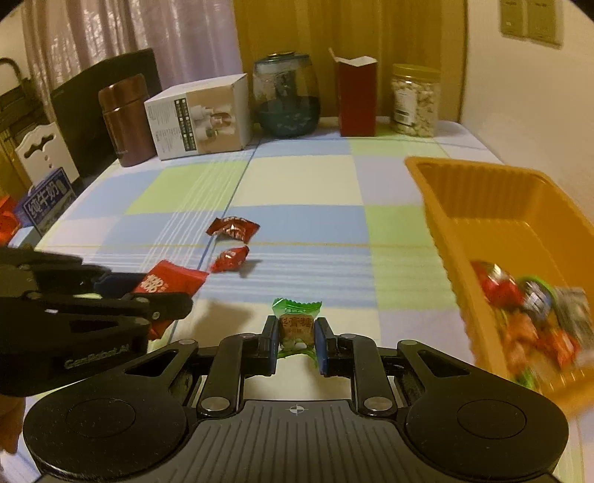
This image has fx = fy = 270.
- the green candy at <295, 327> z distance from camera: 5.3 inches.
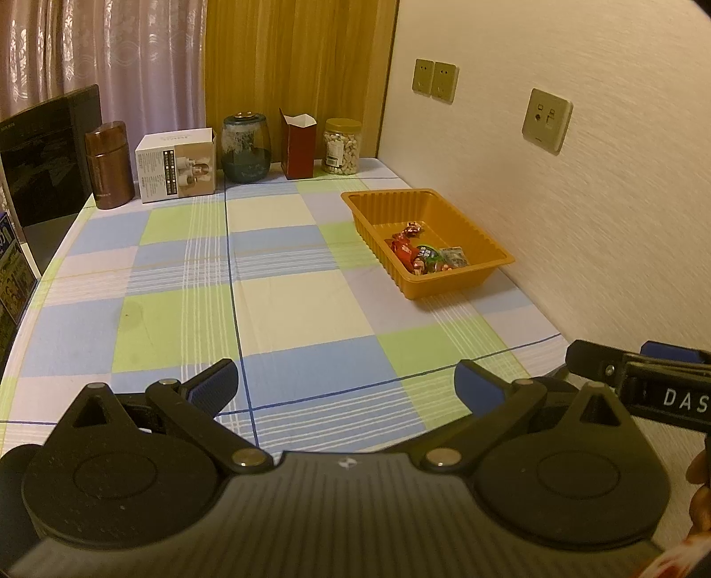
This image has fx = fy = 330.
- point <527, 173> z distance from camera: 19.0 inches.
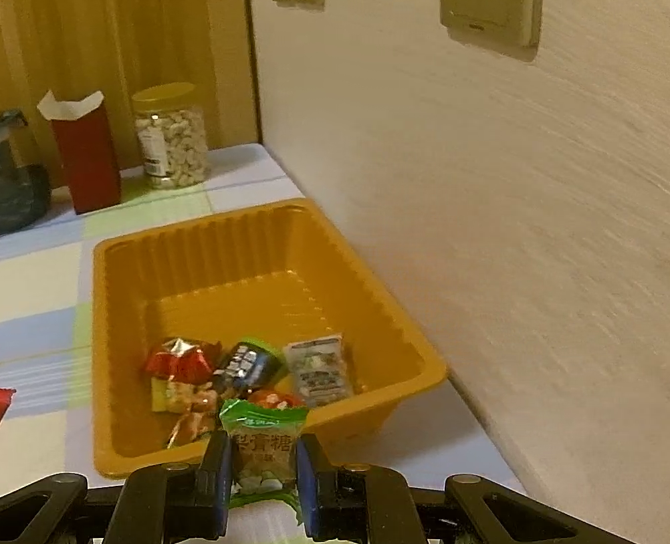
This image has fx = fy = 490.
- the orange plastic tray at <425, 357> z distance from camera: 12.0 inches.
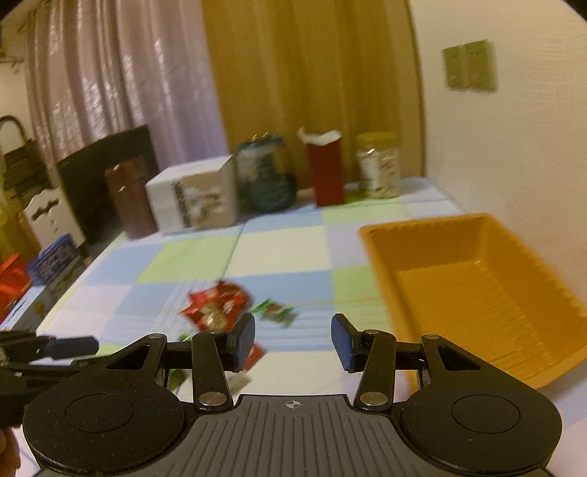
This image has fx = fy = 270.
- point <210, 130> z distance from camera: 55.5 inches.
